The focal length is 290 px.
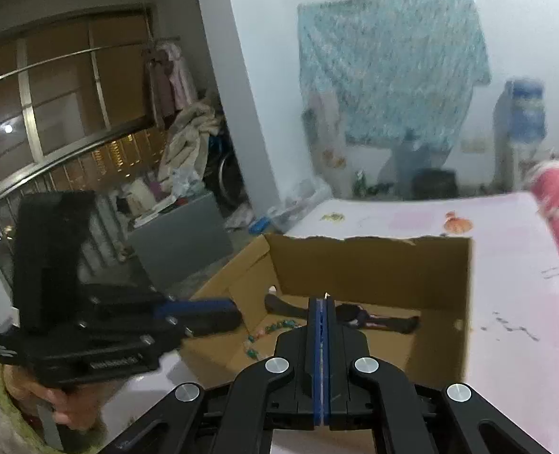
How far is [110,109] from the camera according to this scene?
223.3cm

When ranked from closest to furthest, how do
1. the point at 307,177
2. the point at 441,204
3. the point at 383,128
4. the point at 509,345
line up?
the point at 509,345 → the point at 441,204 → the point at 383,128 → the point at 307,177

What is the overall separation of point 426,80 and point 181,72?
187.5 cm

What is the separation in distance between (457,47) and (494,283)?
169.8 cm

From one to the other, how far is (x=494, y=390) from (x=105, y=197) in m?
2.69

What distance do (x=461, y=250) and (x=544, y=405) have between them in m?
0.20

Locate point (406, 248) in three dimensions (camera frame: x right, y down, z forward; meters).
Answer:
(0.146, 0.025, 0.314)

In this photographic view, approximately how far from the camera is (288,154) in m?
1.94

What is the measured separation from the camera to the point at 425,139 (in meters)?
1.69

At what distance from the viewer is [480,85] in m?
1.32

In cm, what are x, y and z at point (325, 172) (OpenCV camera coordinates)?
(31.9, -39.2, 204.5)

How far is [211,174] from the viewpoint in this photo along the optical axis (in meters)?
2.06

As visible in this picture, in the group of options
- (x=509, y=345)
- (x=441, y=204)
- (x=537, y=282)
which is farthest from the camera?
(x=441, y=204)

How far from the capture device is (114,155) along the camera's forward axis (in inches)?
88.87

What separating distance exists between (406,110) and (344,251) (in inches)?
67.08

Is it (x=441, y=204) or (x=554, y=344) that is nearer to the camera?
(x=554, y=344)

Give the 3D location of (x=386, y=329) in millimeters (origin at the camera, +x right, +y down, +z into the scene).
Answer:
(130, 128, 330)

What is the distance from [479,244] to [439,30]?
1641 millimetres

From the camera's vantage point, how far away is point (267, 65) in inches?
66.23

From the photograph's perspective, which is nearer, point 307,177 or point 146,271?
point 146,271

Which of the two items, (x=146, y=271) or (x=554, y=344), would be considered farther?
(x=146, y=271)

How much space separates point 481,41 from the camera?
1170 millimetres

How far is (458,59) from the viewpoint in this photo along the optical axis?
4.338ft
